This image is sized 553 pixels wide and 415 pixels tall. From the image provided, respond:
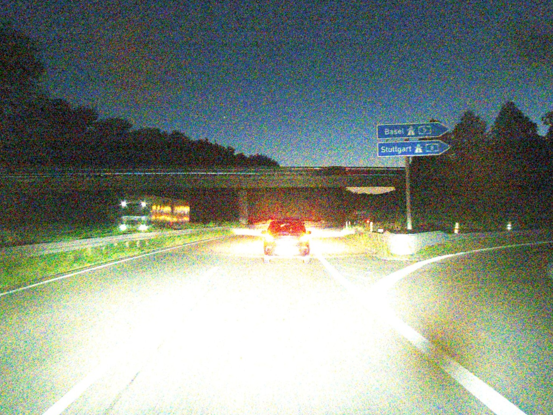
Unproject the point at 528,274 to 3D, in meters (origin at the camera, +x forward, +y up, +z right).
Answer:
(20.07, -1.95, 7.75)

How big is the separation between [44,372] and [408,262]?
1883 centimetres

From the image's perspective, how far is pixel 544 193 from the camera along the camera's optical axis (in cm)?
5382

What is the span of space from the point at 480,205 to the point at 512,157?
22.4m

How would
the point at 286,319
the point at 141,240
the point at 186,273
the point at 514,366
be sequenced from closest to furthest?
the point at 514,366
the point at 286,319
the point at 186,273
the point at 141,240

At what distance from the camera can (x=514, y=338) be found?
28.1ft

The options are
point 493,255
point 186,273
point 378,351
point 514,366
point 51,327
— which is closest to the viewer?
point 514,366

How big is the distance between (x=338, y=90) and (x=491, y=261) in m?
12.7

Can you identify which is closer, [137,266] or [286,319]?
[286,319]

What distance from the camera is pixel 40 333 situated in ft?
27.4

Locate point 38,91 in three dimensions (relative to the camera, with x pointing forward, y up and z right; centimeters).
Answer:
(5272, 896, -1931)

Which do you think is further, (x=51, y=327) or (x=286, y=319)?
(x=286, y=319)

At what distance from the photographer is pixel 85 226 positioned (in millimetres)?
23494

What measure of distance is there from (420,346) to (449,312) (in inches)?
128

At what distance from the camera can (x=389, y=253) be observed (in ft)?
87.7

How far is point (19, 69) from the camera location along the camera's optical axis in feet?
169

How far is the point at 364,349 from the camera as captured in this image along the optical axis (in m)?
7.71

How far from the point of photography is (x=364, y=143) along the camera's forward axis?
33.9m

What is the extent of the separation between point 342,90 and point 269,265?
48.9 ft

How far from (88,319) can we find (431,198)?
2036 inches

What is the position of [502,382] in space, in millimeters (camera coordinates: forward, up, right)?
(6212, -1592, 2159)

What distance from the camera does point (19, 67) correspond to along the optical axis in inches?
2027

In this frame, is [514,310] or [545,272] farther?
[545,272]
